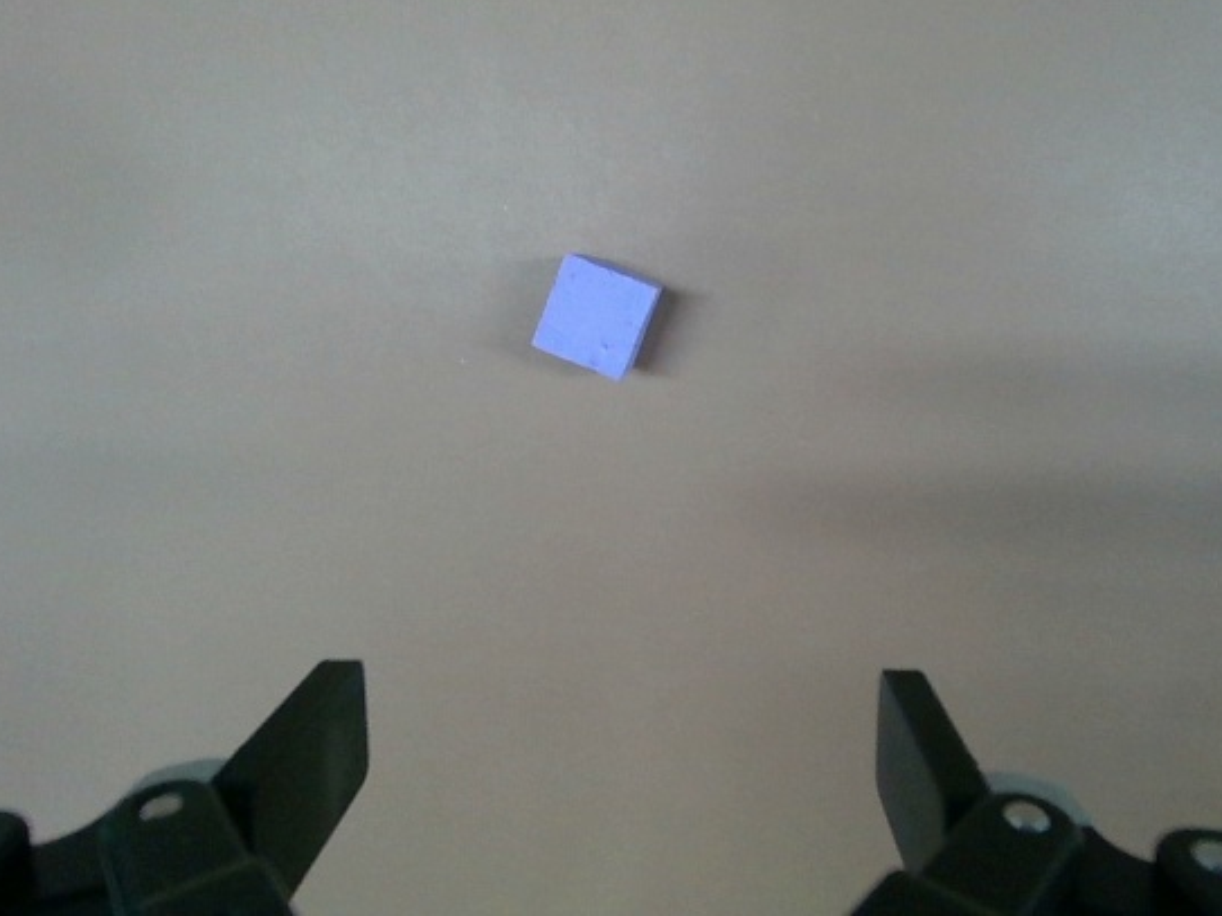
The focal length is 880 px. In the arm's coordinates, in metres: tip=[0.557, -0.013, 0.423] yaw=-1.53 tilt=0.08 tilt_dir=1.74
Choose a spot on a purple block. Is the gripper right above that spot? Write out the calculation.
Purple block: pixel (597, 307)
Spot straight below the gripper: (713, 415)
Gap right in the image: about -0.065 m
Gap up in the image: about 0.075 m
Image right, in the arm's axes = (cos(yaw), sin(yaw)) = (cos(-1.53), sin(-1.53)) = (0.041, -0.999)
Image up, in the arm's axes = (-sin(yaw), cos(yaw)) = (0.999, 0.041)
Move = gap right * image right + gap up * image up = -0.065 * (0.041, -0.999) + 0.075 * (0.999, 0.041) = (0.072, 0.068) m
Target = tip + move = (0.557, -0.013) + (0.072, 0.068) = (0.629, 0.055) m
Length of the move = sqrt(0.072^2 + 0.068^2) = 0.099 m
Lined up (within 0.02 m)? 0.099 >= 0.02, so no
